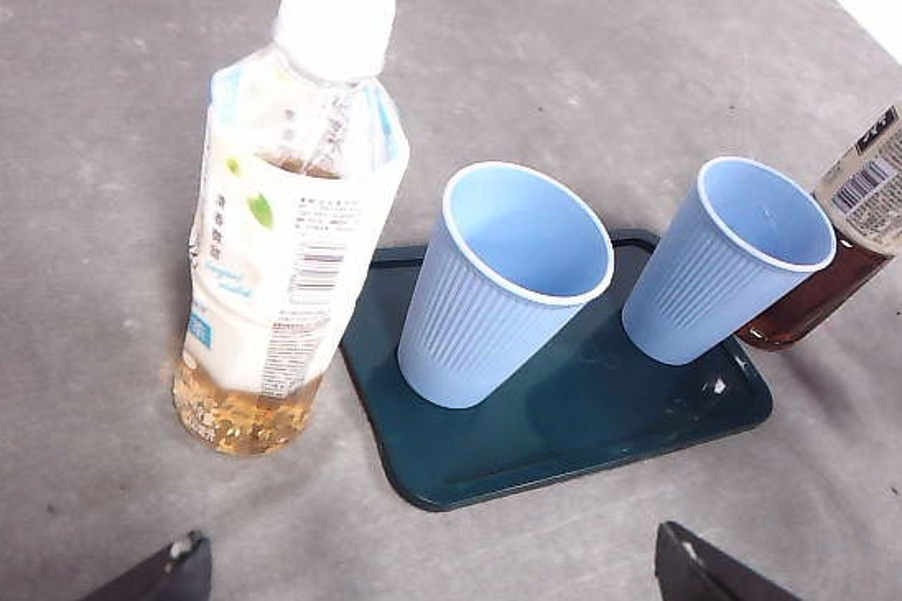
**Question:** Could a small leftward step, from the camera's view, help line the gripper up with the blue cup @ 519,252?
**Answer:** No

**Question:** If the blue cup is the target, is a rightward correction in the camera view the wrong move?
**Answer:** No

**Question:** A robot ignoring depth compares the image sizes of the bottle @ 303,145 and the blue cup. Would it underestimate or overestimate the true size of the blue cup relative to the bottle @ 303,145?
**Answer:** Underestimate

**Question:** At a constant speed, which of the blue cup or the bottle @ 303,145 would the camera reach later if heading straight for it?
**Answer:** The blue cup

